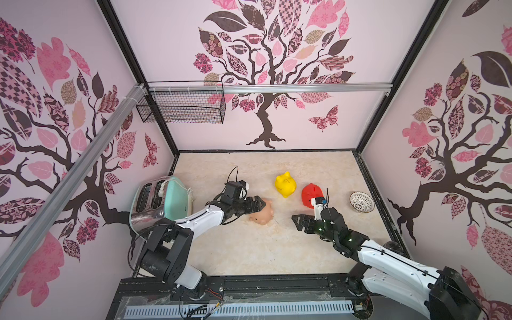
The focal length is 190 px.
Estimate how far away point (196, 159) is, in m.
1.199
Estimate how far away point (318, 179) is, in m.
1.102
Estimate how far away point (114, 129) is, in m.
0.704
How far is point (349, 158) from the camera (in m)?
1.214
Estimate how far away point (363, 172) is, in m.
1.162
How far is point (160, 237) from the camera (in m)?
0.458
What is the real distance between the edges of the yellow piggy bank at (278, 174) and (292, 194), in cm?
11.9
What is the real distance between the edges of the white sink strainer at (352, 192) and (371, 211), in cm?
12.2
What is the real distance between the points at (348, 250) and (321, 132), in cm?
77.8
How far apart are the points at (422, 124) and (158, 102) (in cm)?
121.5
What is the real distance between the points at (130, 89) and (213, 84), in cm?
36.1
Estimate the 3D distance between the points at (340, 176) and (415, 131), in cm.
40.4
